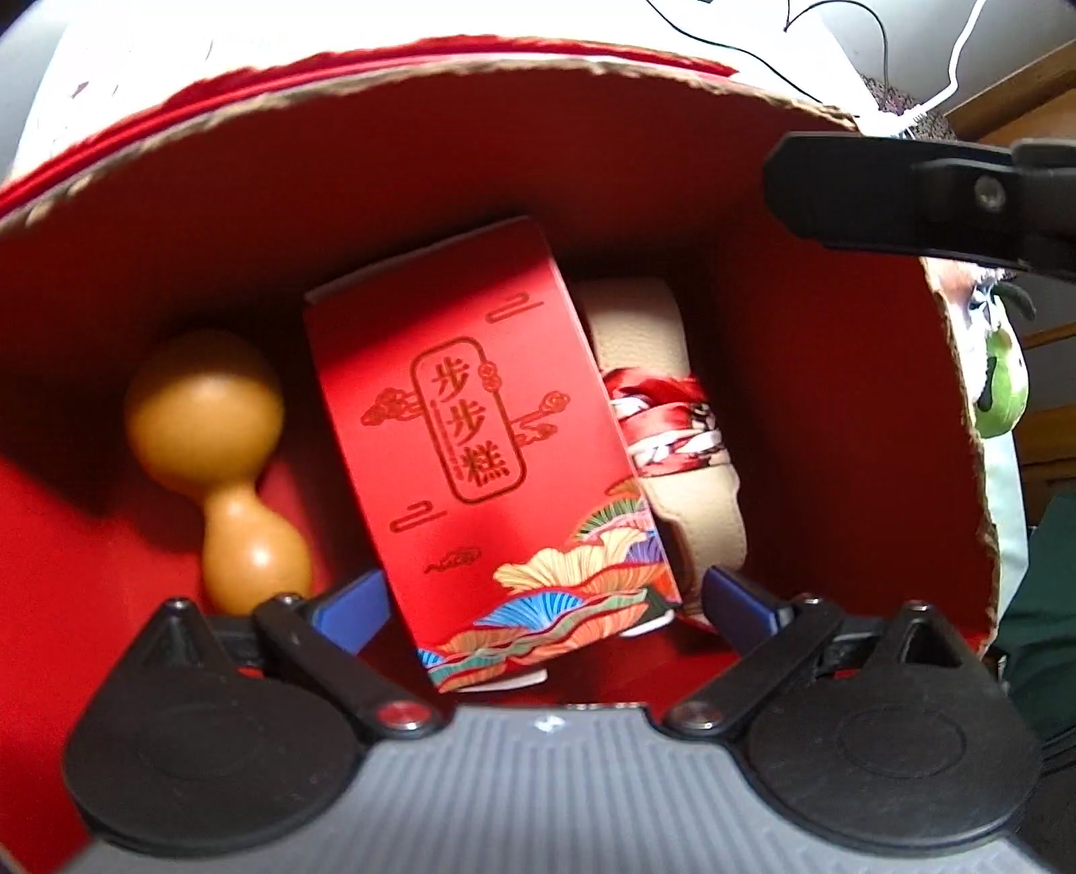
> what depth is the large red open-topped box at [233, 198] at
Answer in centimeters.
9 cm
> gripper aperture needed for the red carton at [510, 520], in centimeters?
8 cm
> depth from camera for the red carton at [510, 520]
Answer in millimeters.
142 mm
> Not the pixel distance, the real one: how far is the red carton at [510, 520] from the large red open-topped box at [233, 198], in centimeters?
11 cm
